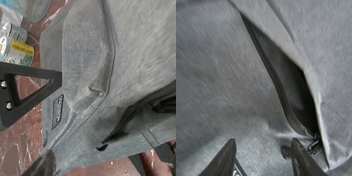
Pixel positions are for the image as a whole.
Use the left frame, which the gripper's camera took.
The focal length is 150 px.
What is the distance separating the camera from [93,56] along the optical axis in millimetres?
164

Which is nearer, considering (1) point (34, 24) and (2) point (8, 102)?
(2) point (8, 102)

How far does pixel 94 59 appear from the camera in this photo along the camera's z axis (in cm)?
16.0

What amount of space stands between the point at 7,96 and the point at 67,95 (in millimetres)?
60

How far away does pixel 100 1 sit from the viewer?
7.45 inches

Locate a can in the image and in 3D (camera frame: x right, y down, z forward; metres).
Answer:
(13,50), at (-0.218, -0.108, 0.481)

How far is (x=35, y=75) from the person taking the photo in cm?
18.3

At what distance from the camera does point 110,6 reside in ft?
0.56

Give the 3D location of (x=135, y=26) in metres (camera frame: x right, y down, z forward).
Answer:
(0.041, -0.049, 0.117)

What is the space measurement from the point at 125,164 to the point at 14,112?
19.3 cm

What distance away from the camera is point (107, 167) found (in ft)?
0.93

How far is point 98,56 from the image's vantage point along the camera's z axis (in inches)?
6.23

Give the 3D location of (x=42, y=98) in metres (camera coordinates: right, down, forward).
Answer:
(-0.051, 0.010, 0.189)

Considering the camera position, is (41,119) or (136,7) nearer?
(136,7)

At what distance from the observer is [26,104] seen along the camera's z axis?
17.9 cm

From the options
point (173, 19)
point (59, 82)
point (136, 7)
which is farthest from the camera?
point (59, 82)

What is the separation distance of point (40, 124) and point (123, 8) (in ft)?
1.23

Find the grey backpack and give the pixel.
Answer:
(169,19)

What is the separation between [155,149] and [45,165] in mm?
195
